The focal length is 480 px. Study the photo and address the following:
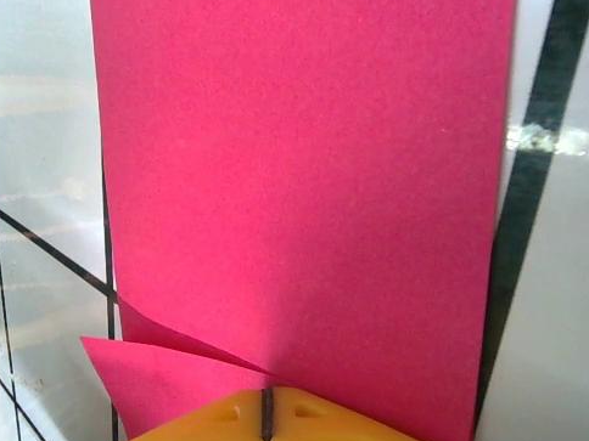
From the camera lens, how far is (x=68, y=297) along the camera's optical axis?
0.155 meters

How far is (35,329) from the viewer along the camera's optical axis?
0.184 metres

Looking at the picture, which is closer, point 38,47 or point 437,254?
point 437,254

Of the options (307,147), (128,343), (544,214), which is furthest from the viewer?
(128,343)

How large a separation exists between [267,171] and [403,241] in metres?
0.028

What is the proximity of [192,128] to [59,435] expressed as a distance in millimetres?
162

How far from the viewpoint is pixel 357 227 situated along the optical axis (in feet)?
0.249

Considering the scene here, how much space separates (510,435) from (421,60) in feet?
0.168

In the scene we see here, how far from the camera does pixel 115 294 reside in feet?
0.437

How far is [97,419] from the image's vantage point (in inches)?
6.21

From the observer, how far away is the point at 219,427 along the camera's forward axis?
0.239 ft

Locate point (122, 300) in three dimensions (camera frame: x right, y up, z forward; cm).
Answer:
(-4.7, -2.2, 12.7)

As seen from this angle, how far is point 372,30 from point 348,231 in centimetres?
2.9

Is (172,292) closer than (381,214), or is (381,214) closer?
(381,214)

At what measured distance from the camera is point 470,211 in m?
0.064

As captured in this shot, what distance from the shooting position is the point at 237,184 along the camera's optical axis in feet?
0.299

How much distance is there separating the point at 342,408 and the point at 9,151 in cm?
15.5

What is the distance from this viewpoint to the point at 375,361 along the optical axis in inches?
3.06

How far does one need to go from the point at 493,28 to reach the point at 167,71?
0.065 metres

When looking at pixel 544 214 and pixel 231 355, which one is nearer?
pixel 544 214

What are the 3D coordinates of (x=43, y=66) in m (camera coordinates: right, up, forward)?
(-0.075, 0.046, 0.139)

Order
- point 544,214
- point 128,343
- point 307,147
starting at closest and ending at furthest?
point 544,214
point 307,147
point 128,343

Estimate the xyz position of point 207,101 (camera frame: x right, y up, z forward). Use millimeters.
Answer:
(-17, 23, 93)
